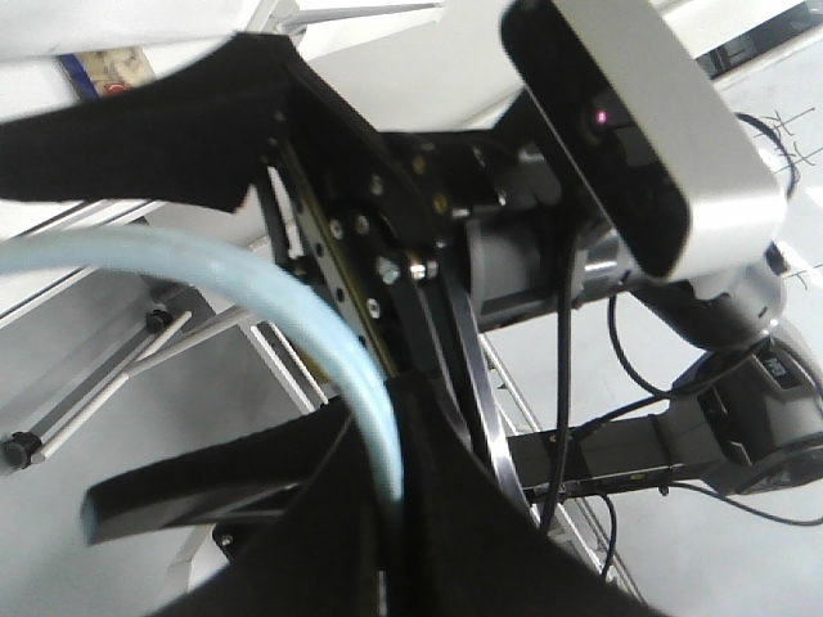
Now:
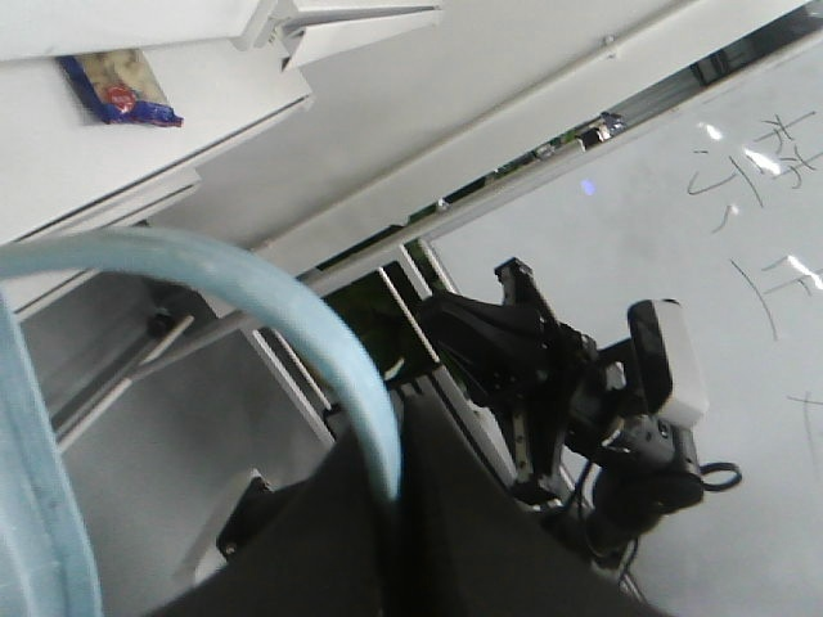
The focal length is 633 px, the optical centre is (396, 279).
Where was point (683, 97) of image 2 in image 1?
hidden
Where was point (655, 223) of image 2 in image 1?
hidden
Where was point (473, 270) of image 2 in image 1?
hidden
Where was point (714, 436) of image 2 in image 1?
hidden
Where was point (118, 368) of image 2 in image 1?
[116, 363]
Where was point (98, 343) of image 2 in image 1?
[95, 339]
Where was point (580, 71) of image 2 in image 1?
hidden
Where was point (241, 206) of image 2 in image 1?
hidden
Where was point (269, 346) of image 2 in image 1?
[267, 341]
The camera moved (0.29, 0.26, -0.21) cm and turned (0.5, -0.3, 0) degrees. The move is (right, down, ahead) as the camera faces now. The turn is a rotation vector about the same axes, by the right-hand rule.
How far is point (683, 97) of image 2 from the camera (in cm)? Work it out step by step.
In image 1: hidden, so can't triangulate
Depth ≈ 98.2 cm
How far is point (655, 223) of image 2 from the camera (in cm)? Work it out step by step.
In image 1: hidden, so can't triangulate
Depth ≈ 104.6 cm
